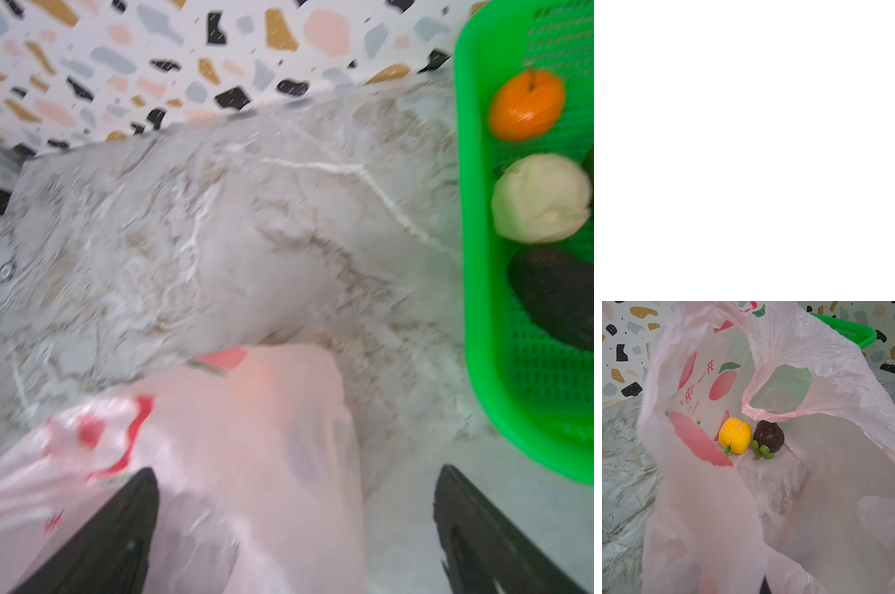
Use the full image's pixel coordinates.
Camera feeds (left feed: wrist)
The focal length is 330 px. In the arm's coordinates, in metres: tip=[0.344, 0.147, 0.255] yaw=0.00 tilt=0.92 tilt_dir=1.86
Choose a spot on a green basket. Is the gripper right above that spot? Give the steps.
Green basket: at (469, 257)
Spot straight below the gripper: (387, 455)
Offset right in the picture ≈ 0.080 m
Offset up in the picture ≈ 0.122 m
Picture right, in the arm's axes = (cos(yaw), sin(yaw)) = (cos(0.00), sin(0.00)) = (1.000, 0.000)
Picture up, in the arm's axes = (-sin(yaw), cos(yaw)) = (0.000, 1.000)
Move = offset right × picture right + offset up × picture up = 0.080 × (1.000, 0.000) + 0.122 × (0.000, 1.000) = (0.080, 0.122) m
Target = tip + move = (0.344, 0.147) + (0.080, 0.122) = (0.424, 0.269) m
Length of the move = √(0.080² + 0.122²) = 0.146 m
Lined up (within 0.02 m)? 0.146 ≥ 0.02, so no
